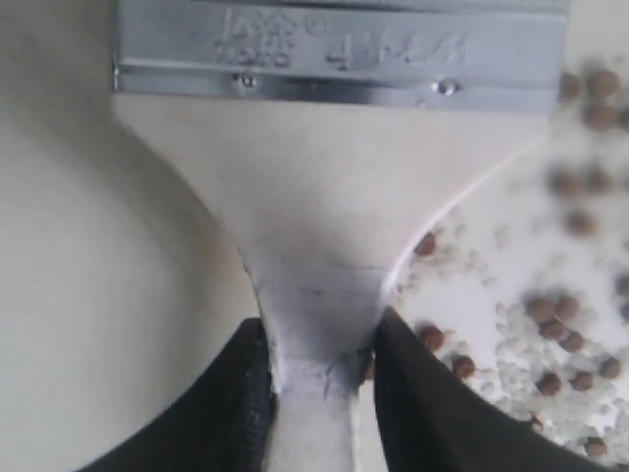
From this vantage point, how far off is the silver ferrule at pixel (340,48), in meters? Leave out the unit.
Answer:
0.095
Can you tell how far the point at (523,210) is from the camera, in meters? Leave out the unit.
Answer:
0.143
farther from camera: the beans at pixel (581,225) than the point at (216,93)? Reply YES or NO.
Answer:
YES
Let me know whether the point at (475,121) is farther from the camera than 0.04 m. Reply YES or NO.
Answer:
YES
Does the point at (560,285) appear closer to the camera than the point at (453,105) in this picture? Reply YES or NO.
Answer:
NO
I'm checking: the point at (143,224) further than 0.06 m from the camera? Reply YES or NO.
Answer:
YES
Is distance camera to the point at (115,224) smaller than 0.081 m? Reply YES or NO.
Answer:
NO
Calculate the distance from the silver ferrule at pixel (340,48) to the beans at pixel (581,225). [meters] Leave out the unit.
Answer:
0.096
